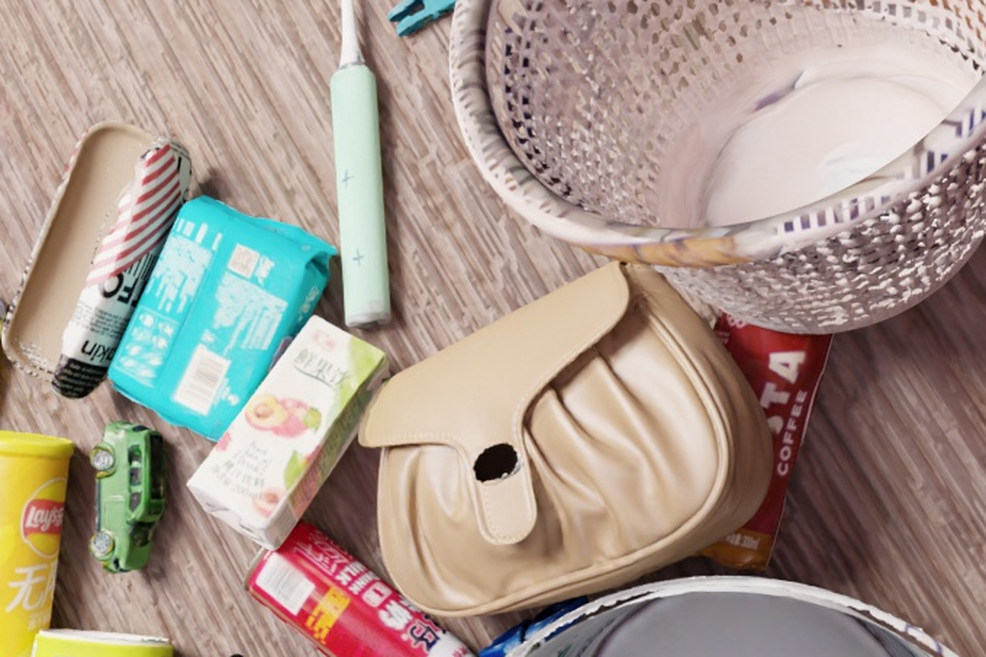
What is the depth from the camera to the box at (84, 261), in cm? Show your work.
Opposite edges: (149, 134), (38, 377)
Real size parallel to the image plane ≈ 15.8 cm
Apparent size = √((149 - 38)² + (377 - 134)²) = 267 px
Focal length ≈ 1330 px
Depth = focal length · real size / apparent size = 1330 · 15.8 / 267 = 78.7 cm
